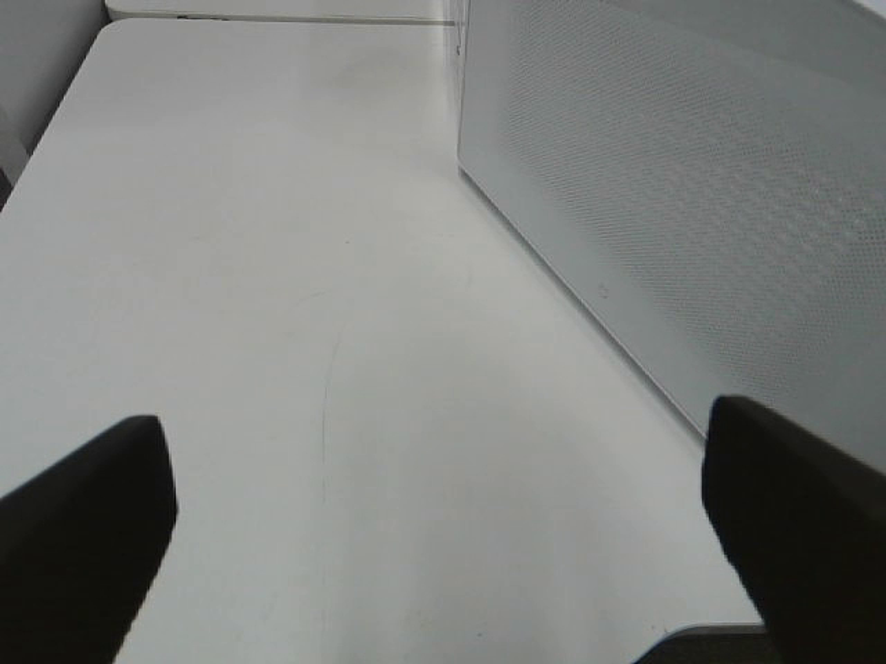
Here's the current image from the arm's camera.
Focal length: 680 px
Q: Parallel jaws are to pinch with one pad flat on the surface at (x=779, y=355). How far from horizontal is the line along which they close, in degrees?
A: Approx. 1 degree.
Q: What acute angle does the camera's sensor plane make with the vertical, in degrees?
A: Approx. 52 degrees.
